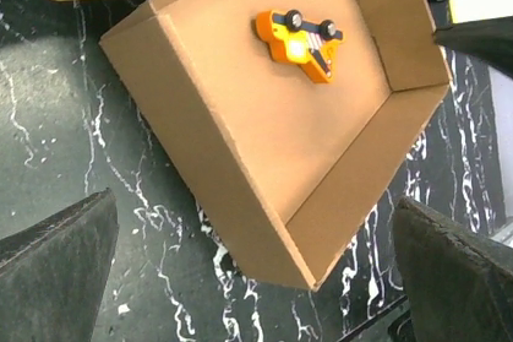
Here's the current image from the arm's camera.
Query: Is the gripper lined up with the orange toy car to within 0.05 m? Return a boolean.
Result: false
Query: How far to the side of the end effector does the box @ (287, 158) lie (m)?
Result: 0.023 right
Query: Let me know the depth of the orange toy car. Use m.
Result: 0.356
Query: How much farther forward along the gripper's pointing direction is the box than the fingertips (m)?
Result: 0.148
